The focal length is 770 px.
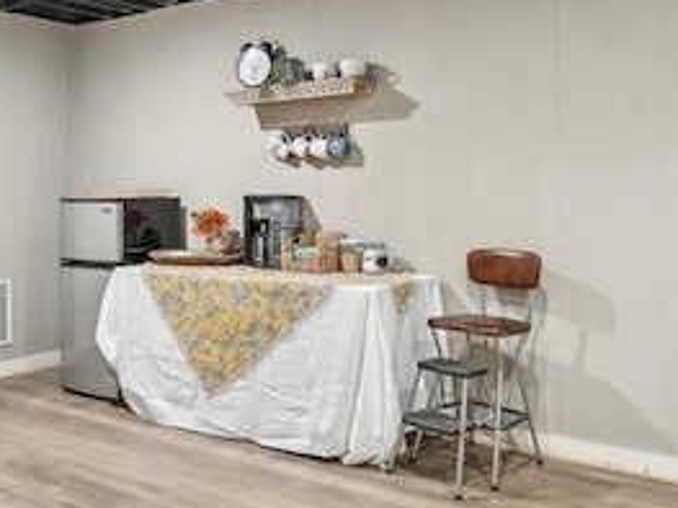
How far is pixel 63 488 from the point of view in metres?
3.09

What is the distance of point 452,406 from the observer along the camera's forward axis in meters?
3.80

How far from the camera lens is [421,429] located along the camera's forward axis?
341 centimetres

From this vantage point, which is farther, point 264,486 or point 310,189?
point 310,189

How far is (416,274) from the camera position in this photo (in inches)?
152

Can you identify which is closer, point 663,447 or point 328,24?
point 663,447

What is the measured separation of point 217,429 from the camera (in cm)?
381

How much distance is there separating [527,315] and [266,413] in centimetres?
128

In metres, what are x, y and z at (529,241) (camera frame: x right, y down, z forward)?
(0.86, -0.07, 3.60)

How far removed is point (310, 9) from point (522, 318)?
1989mm

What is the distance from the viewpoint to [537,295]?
359 cm

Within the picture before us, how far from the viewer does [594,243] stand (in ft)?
11.3

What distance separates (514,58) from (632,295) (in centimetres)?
118

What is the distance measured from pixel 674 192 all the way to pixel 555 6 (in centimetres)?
96

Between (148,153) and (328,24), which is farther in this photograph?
(148,153)

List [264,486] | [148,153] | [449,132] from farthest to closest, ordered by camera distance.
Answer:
[148,153] > [449,132] > [264,486]

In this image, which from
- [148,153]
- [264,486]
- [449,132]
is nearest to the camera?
[264,486]

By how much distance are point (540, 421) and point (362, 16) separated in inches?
85.8

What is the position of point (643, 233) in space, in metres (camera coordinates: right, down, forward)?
(1.26, -0.10, 3.35)

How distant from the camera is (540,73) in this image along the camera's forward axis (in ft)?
11.6

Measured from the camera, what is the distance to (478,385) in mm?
3789

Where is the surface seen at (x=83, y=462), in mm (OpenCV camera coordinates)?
(-1132, 914, 3392)

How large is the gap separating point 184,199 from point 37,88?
139cm
